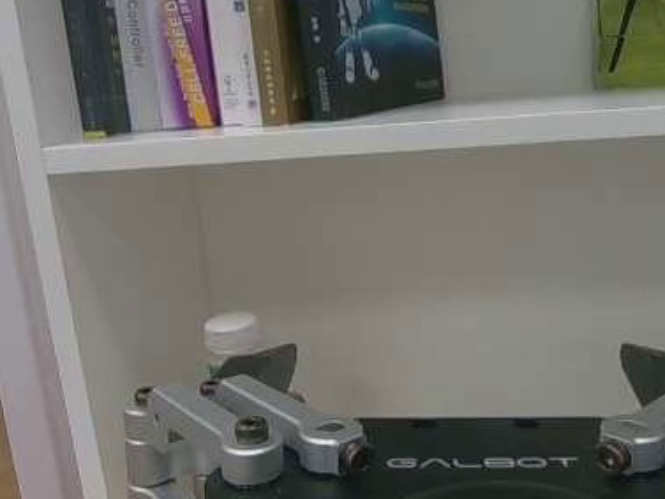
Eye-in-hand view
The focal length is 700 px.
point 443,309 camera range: 711 mm
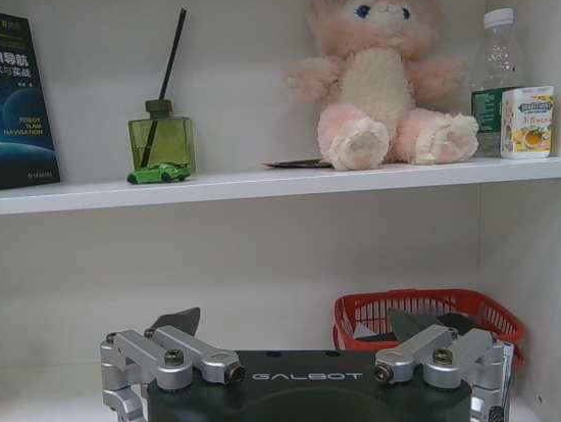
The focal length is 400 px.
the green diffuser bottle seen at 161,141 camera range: 628 mm
